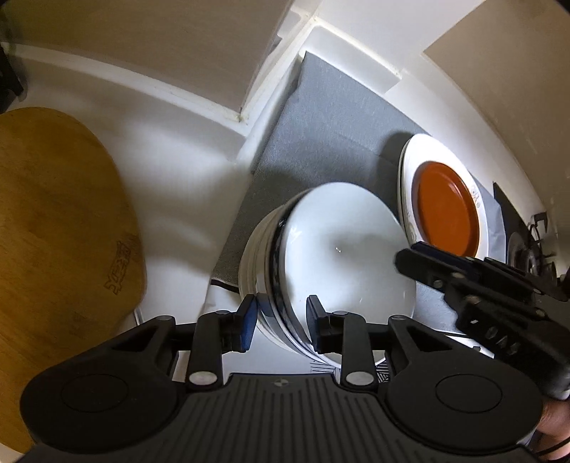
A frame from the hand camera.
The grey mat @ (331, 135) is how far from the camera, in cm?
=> Approximately 28 cm.
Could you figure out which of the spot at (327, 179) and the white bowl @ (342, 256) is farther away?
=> The spot at (327, 179).
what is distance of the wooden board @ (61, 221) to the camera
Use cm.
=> Approximately 16 cm.
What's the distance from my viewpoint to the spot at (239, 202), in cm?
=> Approximately 24 cm.
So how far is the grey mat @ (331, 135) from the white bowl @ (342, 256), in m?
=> Approximately 0.18 m.
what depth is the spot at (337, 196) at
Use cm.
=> Approximately 15 cm.
